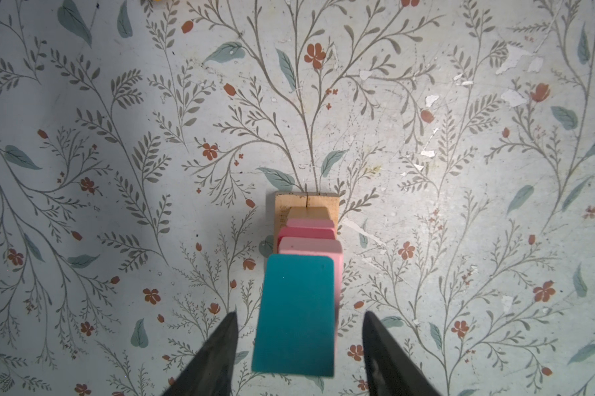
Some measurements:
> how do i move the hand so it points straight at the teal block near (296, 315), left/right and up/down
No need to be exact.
Left 0cm and up 1cm.
